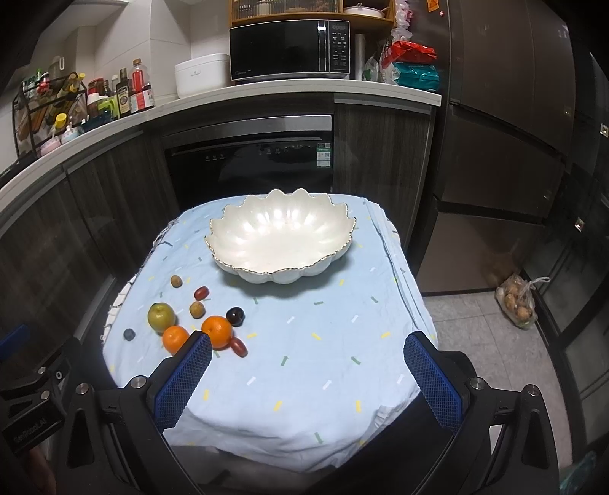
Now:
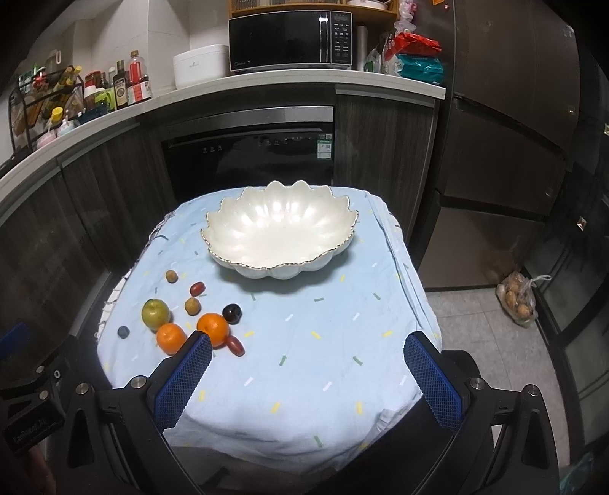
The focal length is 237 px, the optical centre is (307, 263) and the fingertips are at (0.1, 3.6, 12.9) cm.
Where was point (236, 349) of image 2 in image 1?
[239, 350]
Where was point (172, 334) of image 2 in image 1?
[177, 336]
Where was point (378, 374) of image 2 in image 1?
[377, 373]
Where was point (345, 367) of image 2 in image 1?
[345, 368]
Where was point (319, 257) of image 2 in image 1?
[318, 262]
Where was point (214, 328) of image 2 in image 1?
[219, 330]
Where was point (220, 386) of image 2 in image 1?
[223, 385]
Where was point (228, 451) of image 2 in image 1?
[231, 449]
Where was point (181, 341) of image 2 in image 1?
[183, 342]
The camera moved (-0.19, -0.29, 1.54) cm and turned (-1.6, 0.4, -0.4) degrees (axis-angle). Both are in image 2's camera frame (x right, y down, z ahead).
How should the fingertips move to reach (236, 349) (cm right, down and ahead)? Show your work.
In image 1: (239, 350)
Lens distortion: small
Corrected for the turn = (239, 350) rotated by (1.6, -0.4, 0.4) degrees = (237, 342)
Disparity in y = 342 − 349 = -7 px, too small to triangulate
Estimated depth ≈ 28.3 cm
Right of the camera ≈ -9.3 cm
Down from the camera ≈ 11.2 cm
From the fingertips = (right, down, depth) − fingertips = (-9.3, 11.2, 28.3) − (0.1, 3.6, 12.9) = (-9.4, 7.6, 15.4) cm
Would the fingertips close on that exact spot? no
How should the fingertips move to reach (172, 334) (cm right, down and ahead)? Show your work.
In image 1: (177, 336)
Lens distortion: too large to triangulate
Estimated depth ≈ 27.0 cm
Right of the camera ≈ -18.3 cm
Down from the camera ≈ 9.6 cm
From the fingertips = (right, down, depth) − fingertips = (-18.3, 9.6, 27.0) − (0.1, 3.6, 12.9) = (-18.4, 6.0, 14.1) cm
Would the fingertips close on that exact spot? no
